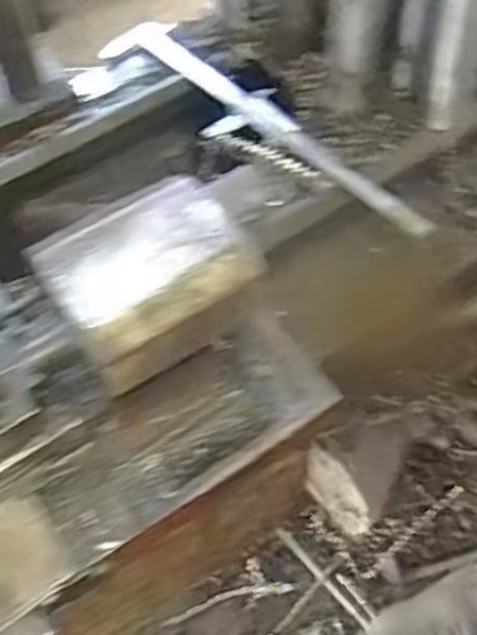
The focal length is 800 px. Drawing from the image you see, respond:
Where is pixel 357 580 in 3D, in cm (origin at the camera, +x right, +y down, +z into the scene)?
(19.3, 42.8, 137.7)

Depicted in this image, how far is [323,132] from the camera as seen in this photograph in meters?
0.778

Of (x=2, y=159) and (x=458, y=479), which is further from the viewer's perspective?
(x=458, y=479)

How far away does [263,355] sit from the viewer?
2.073 ft

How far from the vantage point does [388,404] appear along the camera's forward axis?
1.003m

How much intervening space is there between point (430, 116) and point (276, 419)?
0.345 meters

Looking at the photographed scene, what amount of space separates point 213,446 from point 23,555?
0.486 ft

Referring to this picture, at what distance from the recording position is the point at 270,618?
1.379 m

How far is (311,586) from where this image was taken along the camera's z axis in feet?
4.572

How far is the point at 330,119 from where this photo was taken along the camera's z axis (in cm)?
77.2

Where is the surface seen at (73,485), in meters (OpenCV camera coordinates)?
(-0.117, 0.118, 0.575)

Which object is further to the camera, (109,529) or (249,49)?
(249,49)

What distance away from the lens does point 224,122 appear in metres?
0.779

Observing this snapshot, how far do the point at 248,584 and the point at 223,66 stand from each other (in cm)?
93.6

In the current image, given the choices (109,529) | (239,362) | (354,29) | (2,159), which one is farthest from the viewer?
(2,159)

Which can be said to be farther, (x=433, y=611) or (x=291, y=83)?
(x=291, y=83)

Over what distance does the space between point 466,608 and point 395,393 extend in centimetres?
60.2

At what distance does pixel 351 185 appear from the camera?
723 millimetres

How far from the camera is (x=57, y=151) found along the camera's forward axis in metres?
0.802

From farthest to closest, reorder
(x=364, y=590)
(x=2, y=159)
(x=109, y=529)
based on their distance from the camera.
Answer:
(x=364, y=590)
(x=2, y=159)
(x=109, y=529)

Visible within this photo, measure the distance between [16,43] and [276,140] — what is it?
0.888 ft

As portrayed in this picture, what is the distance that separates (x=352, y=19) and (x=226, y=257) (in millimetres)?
274

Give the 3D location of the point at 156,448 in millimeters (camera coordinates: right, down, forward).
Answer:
(-60, 94, 591)
